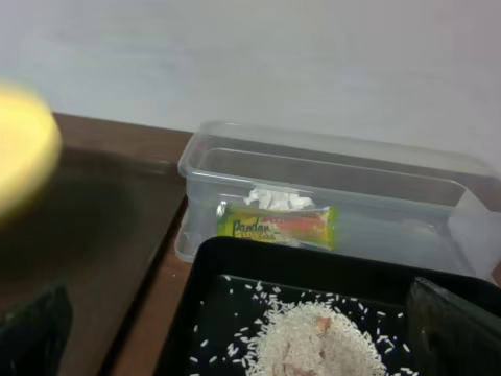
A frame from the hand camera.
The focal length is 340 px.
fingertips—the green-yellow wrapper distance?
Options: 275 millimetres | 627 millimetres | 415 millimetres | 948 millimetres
275 millimetres
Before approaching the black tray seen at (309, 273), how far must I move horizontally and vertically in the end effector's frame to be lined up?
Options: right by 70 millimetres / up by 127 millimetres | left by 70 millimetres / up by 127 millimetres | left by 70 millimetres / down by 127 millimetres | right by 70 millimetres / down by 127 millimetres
right by 70 millimetres / down by 127 millimetres
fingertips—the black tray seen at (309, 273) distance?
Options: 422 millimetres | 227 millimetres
227 millimetres
